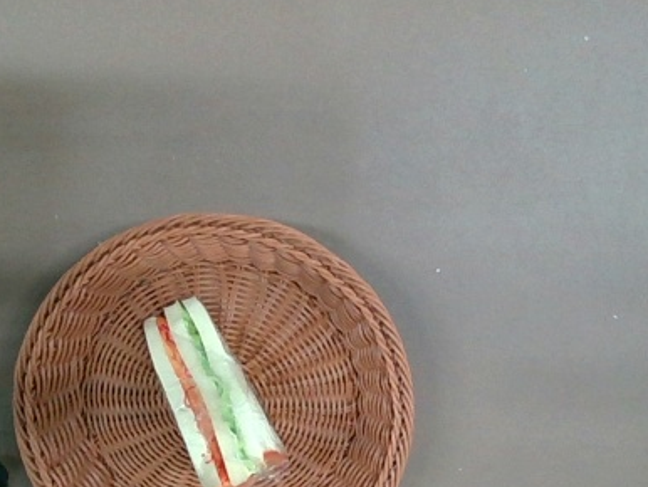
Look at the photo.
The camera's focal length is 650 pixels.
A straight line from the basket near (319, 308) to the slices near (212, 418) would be 12.7 cm long.
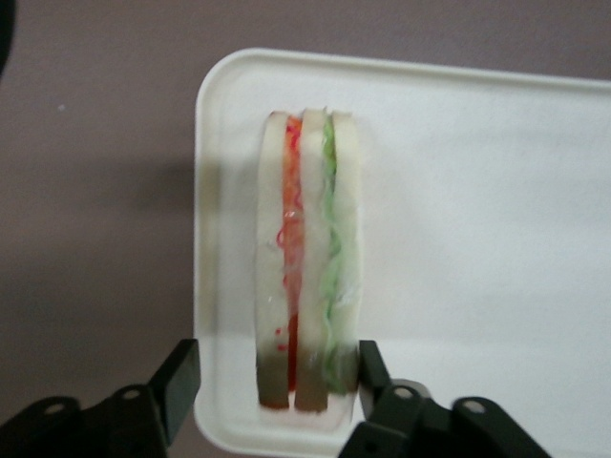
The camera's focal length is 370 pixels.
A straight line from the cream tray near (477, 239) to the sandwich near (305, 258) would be 14.1 cm long.
